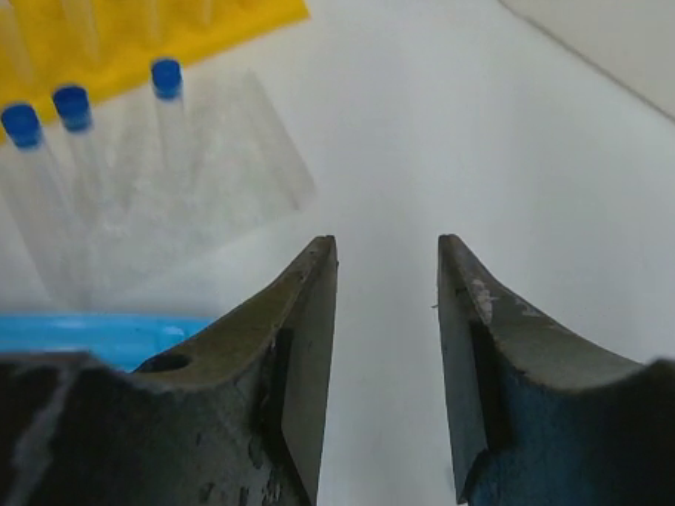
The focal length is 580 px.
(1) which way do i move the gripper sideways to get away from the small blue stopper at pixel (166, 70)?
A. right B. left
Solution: A
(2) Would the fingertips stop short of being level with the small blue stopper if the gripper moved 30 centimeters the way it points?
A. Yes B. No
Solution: B
